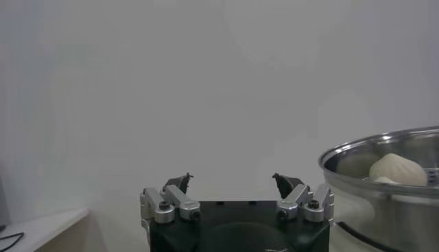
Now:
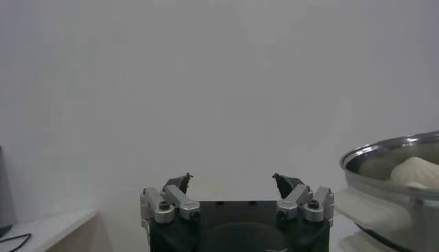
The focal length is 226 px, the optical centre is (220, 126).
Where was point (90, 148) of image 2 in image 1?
[82, 149]
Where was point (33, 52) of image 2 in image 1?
[24, 54]
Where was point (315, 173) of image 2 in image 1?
[303, 170]
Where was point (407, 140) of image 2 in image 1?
[382, 137]
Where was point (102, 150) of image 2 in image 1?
[94, 151]
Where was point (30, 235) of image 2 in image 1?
[23, 234]
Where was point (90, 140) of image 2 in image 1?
[81, 140]
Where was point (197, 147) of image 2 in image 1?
[188, 146]
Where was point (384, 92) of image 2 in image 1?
[369, 91]
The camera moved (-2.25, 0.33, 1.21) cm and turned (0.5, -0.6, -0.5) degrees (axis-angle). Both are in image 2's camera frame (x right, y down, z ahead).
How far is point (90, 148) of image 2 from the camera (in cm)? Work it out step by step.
Same point in image 1: (82, 149)
Lens distortion: small
Without the rotation = (82, 149) rotated by (-0.5, 0.6, 0.5) degrees = (85, 150)
Disparity in x = 85 − 90 = -5 px, too small to triangulate
Depth ≈ 63.2 cm
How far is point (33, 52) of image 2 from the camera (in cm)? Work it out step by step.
Same point in image 1: (24, 54)
Lens distortion: small
Without the rotation = (24, 54) rotated by (-0.5, 0.6, 0.5) degrees = (29, 55)
Disparity in x = 29 − 33 = -4 px, too small to triangulate
Depth ≈ 60.8 cm
